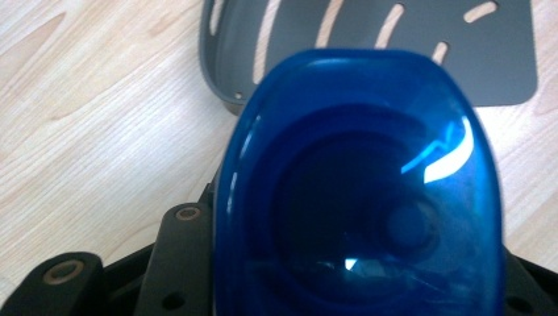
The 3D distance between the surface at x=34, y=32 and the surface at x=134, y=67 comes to 7.6 cm.
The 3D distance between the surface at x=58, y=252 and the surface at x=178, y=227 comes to 17.9 cm.
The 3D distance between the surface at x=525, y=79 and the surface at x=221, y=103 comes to 21.1 cm.
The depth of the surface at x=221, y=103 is 19.6 cm.
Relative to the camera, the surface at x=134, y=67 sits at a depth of 19.8 cm.
